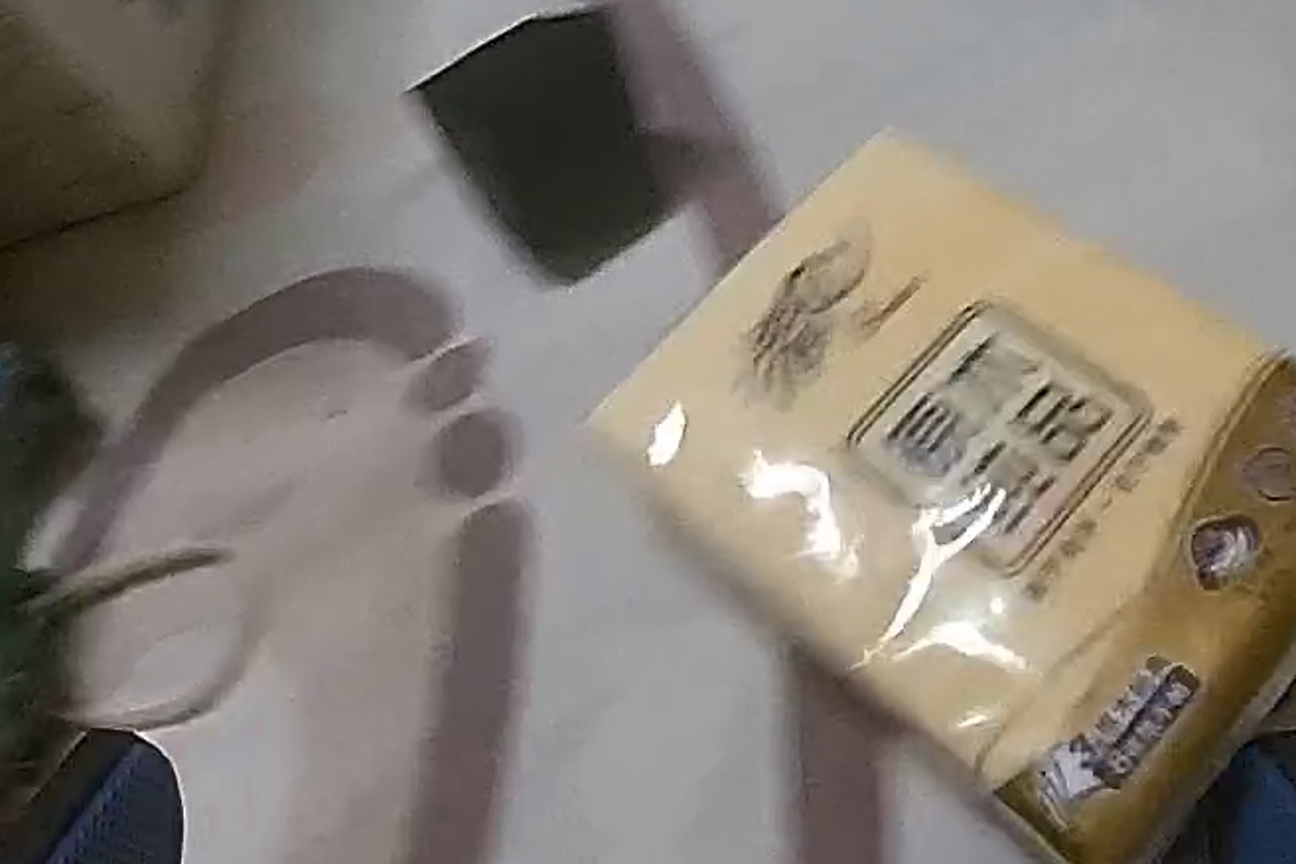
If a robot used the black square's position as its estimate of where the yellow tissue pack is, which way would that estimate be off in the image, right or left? left
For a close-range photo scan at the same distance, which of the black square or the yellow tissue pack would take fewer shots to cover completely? the black square
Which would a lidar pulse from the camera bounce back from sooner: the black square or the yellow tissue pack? the yellow tissue pack
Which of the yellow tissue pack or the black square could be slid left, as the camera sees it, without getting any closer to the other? the black square
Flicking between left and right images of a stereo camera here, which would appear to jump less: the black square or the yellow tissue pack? the black square
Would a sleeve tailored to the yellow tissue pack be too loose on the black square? yes
